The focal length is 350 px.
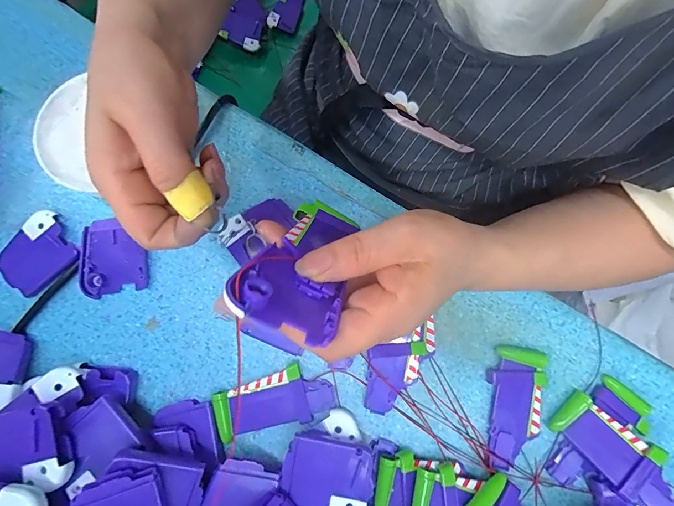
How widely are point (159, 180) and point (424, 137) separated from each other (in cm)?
23.5

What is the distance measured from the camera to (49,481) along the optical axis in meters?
0.220

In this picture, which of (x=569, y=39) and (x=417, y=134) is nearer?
(x=569, y=39)

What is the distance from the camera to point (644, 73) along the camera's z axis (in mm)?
180

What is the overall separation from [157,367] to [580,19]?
351 mm

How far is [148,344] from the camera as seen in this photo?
28.5 centimetres

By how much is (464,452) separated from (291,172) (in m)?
0.267

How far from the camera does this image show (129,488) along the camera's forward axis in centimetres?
20.9

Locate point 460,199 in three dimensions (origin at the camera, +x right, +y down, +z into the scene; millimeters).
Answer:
(123, -54, 356)

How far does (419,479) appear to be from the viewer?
251mm

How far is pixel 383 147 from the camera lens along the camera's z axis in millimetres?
343

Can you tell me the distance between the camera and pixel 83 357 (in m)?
0.282

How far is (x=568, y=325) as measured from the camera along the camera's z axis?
0.292 metres

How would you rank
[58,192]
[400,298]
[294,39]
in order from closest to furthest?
[400,298], [58,192], [294,39]

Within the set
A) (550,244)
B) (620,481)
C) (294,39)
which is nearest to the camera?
(550,244)

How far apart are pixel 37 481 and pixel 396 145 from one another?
36.2 cm

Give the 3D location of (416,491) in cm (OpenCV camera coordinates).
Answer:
(5.6, 16.8, 25.0)

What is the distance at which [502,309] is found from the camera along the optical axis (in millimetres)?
293

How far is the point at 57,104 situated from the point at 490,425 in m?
0.434

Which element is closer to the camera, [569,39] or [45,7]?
[569,39]

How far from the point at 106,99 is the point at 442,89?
189 mm

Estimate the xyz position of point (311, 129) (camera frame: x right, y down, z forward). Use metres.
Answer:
(-0.033, -0.162, 0.464)

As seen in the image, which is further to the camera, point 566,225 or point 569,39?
point 566,225
